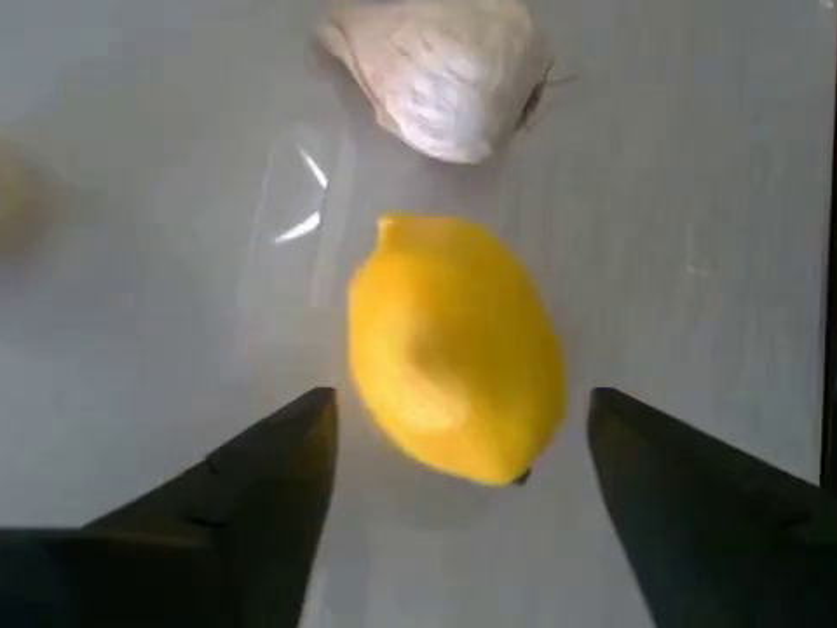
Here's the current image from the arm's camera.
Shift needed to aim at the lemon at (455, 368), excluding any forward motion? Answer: left by 0.002 m and up by 0.006 m
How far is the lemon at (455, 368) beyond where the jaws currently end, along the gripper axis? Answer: 0.009 m
